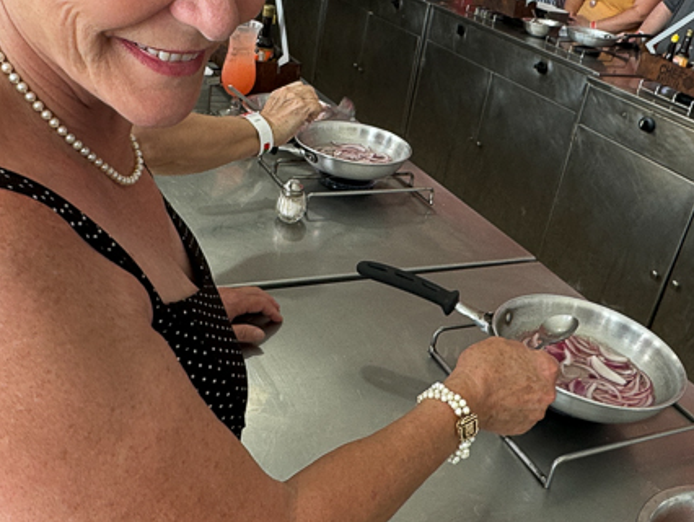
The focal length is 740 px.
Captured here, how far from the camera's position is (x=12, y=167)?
0.60m

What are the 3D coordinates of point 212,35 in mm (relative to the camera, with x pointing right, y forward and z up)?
(-120, 644, 202)

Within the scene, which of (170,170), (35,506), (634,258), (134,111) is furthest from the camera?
(634,258)

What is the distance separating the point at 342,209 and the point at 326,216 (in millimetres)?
53

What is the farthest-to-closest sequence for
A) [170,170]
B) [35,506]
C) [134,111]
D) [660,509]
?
[170,170]
[660,509]
[134,111]
[35,506]

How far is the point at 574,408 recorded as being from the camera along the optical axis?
3.26 ft

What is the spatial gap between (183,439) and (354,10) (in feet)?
14.1

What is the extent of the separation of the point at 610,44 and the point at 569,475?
2.81 meters

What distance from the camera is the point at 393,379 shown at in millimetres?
1109

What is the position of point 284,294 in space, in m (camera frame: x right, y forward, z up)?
(-0.11, 1.27, -0.05)

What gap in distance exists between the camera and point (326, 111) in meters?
1.83

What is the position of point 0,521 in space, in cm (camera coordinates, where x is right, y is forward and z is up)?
(-24, 52, -17)

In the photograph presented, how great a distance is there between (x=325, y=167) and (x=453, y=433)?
89 centimetres

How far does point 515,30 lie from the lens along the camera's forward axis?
3.42 meters

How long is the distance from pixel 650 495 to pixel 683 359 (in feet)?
6.15

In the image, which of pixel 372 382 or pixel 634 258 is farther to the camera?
pixel 634 258

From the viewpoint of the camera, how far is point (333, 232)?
149 centimetres

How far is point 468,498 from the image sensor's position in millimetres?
947

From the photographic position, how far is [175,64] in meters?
0.66

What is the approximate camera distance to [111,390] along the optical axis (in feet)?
1.69

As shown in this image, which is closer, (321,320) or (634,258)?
(321,320)

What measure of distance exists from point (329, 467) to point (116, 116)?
0.44 m
